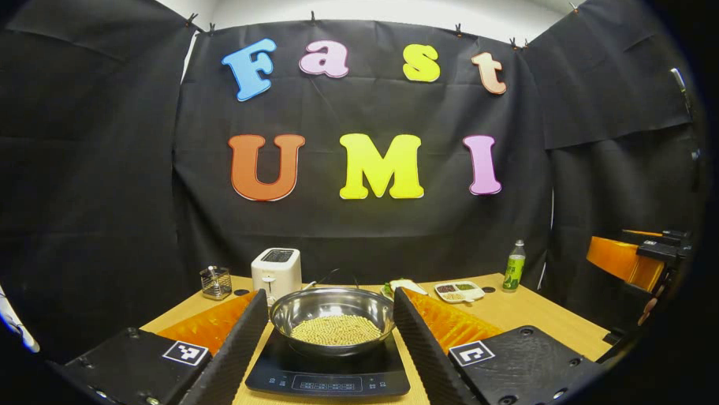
Taking depth into account, the flat black induction cooktop at (328,373) and the spot at pixel (495,92) are 1.397 meters apart.
A straight line from the spot at pixel (416,102) to the spot at pixel (348,195) would be 0.564 meters long.
In this image, the depth of the flat black induction cooktop at (328,373) is roughly 0.361 meters.
